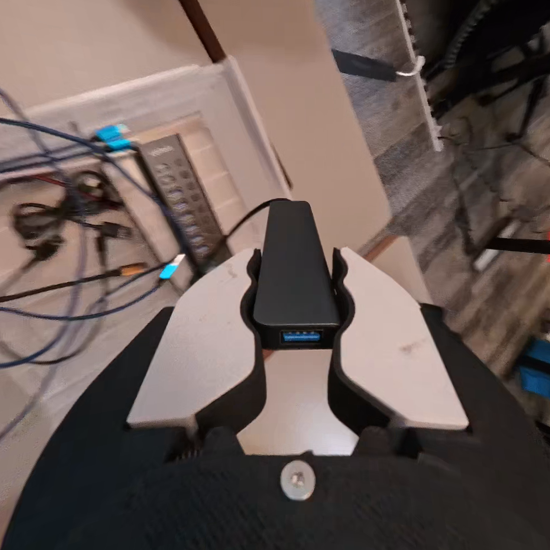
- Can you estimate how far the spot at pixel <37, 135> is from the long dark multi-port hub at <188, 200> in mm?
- 136 mm
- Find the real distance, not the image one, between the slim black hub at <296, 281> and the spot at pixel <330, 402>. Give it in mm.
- 45 mm
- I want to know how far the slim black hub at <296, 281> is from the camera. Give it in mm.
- 111 mm
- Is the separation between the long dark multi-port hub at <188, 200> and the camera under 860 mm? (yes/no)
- Yes
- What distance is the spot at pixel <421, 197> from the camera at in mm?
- 1565 mm
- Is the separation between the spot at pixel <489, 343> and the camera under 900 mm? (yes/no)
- No
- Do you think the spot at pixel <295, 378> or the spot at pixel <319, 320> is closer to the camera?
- The spot at pixel <319, 320>
